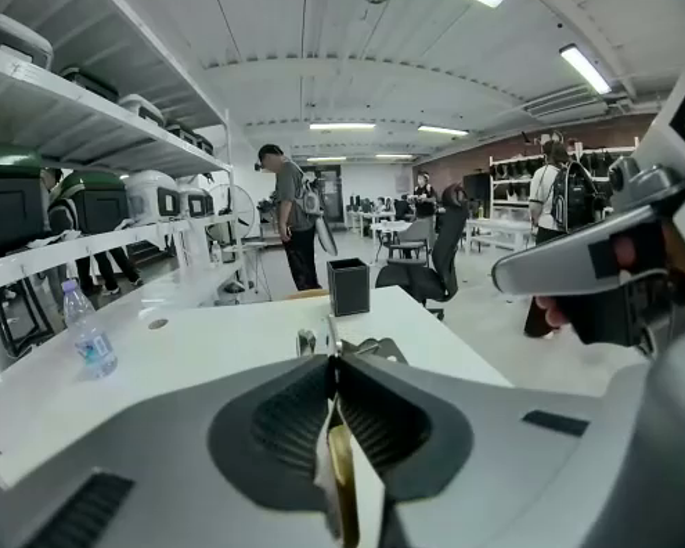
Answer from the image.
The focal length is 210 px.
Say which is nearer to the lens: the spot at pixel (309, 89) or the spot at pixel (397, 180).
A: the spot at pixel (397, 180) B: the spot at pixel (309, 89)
B
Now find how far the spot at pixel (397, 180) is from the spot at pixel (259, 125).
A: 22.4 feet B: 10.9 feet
B
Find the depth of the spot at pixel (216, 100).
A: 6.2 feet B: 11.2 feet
A
